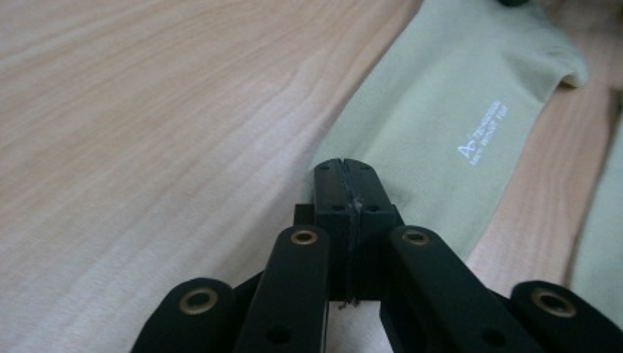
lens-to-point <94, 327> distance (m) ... 0.09
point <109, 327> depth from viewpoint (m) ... 0.09
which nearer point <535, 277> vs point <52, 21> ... point <535, 277>
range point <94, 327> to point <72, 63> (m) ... 0.10
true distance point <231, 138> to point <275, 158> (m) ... 0.02
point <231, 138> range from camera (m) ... 0.12
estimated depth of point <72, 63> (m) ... 0.13
